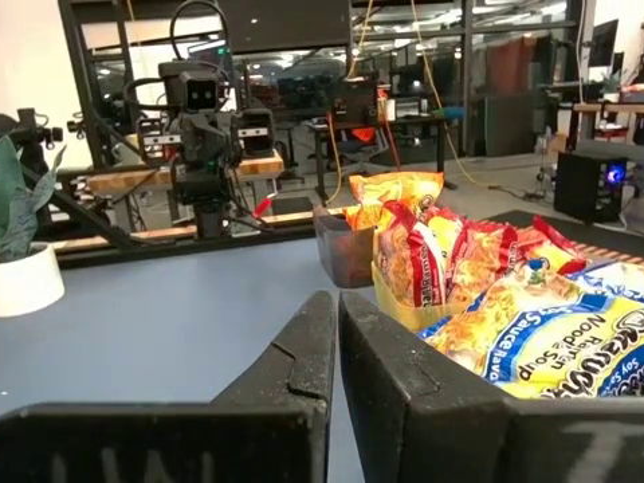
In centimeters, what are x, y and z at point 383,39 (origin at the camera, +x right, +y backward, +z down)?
(56.1, -404.1, -186.7)

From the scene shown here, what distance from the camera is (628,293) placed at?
28.1cm

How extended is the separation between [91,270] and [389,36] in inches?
157.13

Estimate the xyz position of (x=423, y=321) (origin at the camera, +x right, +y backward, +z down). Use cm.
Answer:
(8.6, -37.8, 6.8)

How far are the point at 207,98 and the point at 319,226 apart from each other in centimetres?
23.4

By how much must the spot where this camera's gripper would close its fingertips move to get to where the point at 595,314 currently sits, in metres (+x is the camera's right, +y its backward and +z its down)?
(0.151, -0.146, 0.024)

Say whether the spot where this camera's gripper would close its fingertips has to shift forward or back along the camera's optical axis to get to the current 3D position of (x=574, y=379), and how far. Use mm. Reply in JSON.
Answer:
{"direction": "forward", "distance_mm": 122}

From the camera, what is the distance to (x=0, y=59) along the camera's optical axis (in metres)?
2.69

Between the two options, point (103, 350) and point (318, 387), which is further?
point (103, 350)

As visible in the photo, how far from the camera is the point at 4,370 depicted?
439mm

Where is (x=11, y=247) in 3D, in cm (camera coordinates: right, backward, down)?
(-40.7, -55.1, 0.8)

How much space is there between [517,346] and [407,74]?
429.9 cm

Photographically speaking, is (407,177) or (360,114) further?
(360,114)

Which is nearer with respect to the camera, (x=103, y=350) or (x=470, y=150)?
(x=103, y=350)

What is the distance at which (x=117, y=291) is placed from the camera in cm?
62.0

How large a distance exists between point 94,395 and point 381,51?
4.21 metres

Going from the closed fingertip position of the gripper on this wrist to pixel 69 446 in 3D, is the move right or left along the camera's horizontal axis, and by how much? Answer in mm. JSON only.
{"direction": "left", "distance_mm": 27}

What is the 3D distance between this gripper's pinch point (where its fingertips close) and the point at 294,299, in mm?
449

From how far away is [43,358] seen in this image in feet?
1.50

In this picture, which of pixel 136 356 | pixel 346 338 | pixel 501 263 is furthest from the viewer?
pixel 136 356

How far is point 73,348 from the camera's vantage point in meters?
0.47

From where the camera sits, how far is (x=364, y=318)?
0.290ft

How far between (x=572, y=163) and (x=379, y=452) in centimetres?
375.1

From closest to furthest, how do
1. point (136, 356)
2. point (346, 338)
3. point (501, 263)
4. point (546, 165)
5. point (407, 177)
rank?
point (346, 338) < point (501, 263) < point (136, 356) < point (407, 177) < point (546, 165)

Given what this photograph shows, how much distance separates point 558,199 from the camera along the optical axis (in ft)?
11.32

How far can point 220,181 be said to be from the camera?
0.72m

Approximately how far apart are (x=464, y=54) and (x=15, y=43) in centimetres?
371.8
